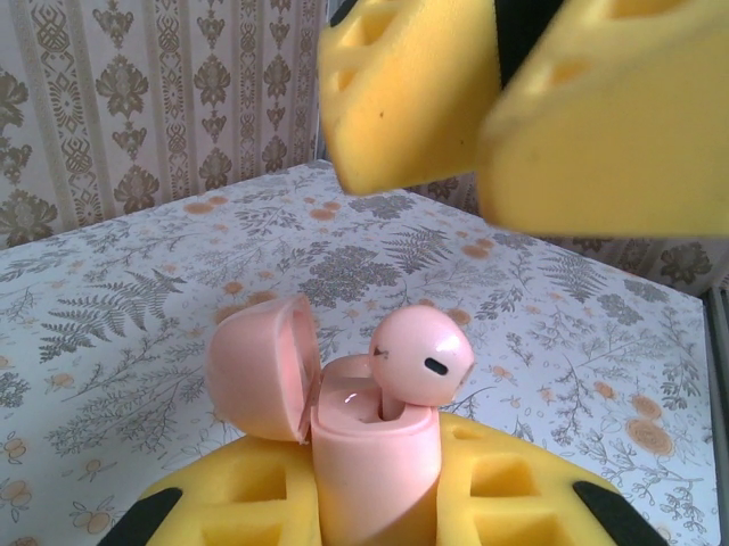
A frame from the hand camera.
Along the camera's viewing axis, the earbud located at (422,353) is seven centimetres out.
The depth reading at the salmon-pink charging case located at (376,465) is six centimetres.
